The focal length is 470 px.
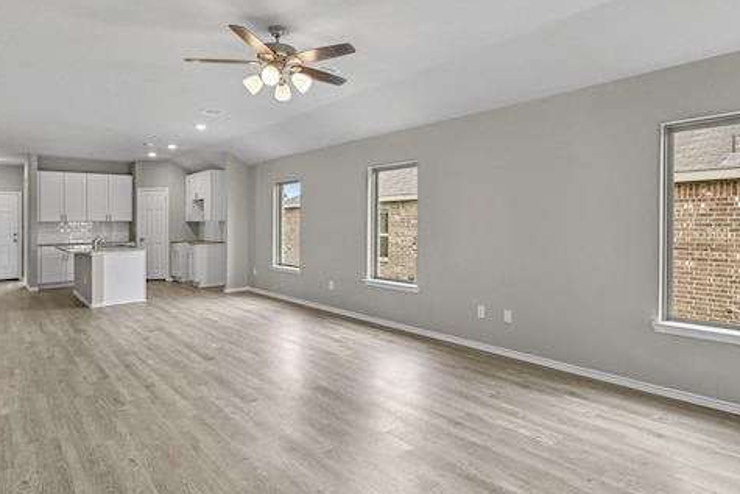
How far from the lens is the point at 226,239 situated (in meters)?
8.68

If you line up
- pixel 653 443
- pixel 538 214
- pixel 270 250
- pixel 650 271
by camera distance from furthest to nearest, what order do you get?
pixel 270 250 → pixel 538 214 → pixel 650 271 → pixel 653 443

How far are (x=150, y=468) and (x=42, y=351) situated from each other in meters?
3.06

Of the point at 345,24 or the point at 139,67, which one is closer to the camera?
the point at 345,24

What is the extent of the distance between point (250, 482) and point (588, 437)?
6.55 feet

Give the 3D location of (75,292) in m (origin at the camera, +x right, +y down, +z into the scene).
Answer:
(-5.11, 0.77, 8.17)

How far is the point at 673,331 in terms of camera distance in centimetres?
352

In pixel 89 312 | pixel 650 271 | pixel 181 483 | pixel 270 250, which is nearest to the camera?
pixel 181 483

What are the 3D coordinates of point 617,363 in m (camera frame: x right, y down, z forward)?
(2.00, 0.94, 3.86)

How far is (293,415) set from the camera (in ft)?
10.6

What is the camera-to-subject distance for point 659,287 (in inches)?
143

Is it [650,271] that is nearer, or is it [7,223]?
[650,271]

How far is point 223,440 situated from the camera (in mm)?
2848

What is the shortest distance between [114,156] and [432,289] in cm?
770

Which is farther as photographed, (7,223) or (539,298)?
(7,223)

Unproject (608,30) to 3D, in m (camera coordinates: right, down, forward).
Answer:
(1.66, -1.52, 3.24)

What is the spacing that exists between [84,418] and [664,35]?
466 cm

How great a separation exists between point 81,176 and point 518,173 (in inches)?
359

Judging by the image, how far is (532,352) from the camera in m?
4.45

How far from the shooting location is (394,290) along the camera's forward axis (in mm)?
5862

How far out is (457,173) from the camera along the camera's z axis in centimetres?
504

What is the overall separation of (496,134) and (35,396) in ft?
14.7

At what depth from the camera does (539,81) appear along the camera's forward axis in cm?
403
